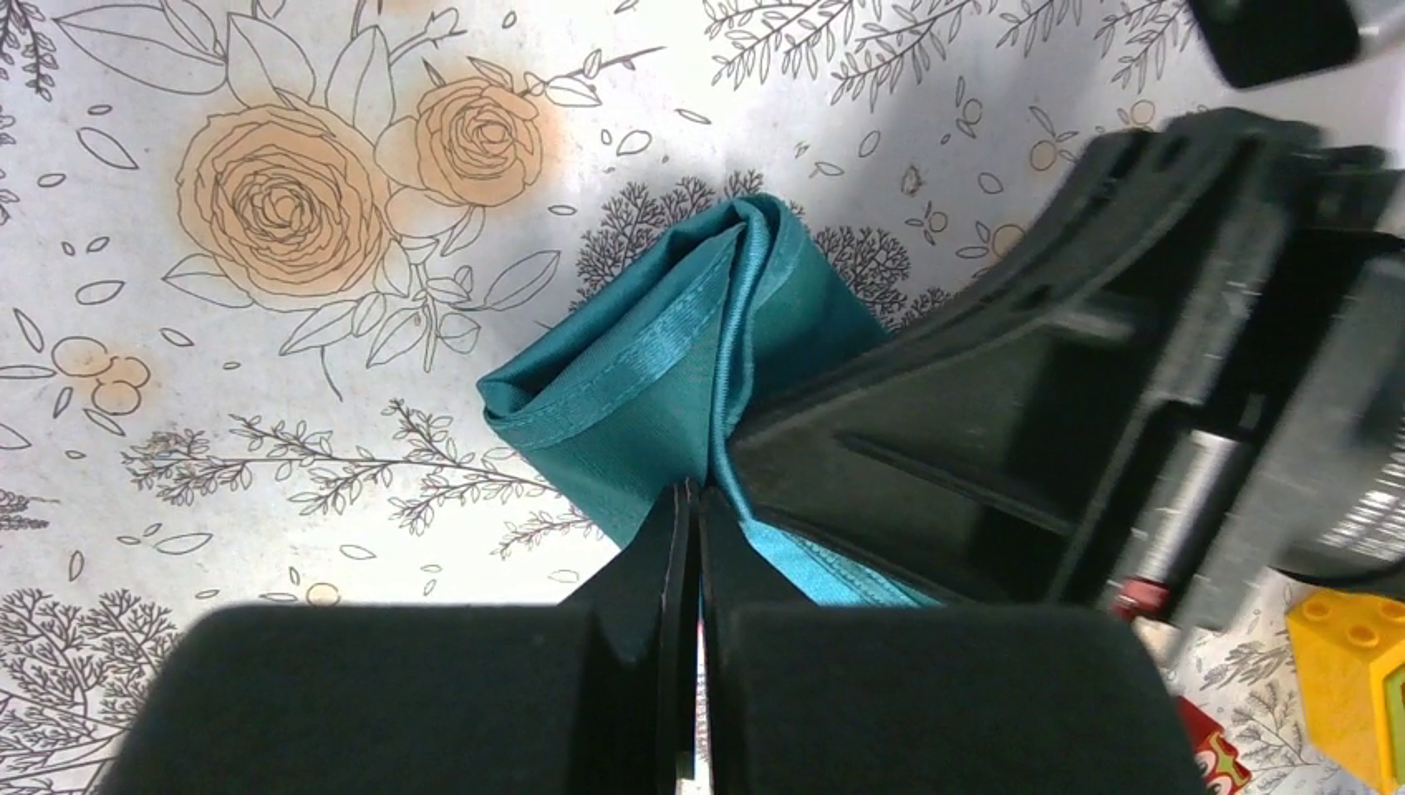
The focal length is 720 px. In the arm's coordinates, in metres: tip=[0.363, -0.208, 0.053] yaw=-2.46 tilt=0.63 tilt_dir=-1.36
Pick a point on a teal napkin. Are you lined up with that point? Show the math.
Teal napkin: pixel (729, 315)
Where the gripper would land if lowered straight down: (648, 431)
Offset right in the image ~ 0.008 m
Offset up in the image ~ 0.036 m
Image right, in the arm's axes = (cos(yaw), sin(yaw)) = (cos(-2.46), sin(-2.46)) = (-0.777, -0.630)
Image up, in the arm's axes = (-sin(yaw), cos(yaw)) = (0.630, -0.777)
Move = offset right * image right + offset up * image up = 0.008 * (-0.777, -0.630) + 0.036 * (0.630, -0.777) = (0.016, -0.033) m
Goal = tip + move = (0.363, -0.208) + (0.016, -0.033) = (0.379, -0.241) m
Length of the move = sqrt(0.016**2 + (-0.033)**2) = 0.037 m
Lined up (within 0.02 m)? 0.037 >= 0.02, so no
